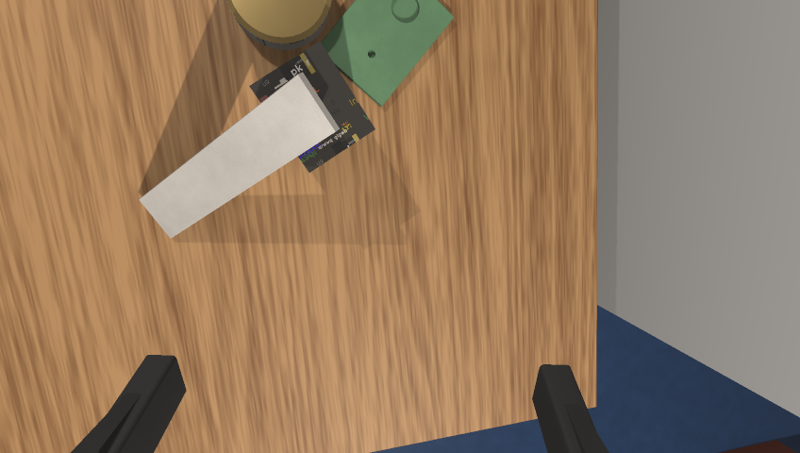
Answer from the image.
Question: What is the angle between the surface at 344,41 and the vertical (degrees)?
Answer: 90

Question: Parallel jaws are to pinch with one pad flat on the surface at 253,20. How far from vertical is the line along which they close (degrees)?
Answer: 1

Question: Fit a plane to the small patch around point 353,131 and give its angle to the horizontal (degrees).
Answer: 0

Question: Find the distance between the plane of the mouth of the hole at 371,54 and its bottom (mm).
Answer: 5

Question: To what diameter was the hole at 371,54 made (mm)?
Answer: 7

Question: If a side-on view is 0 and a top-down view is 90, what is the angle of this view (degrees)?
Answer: 75

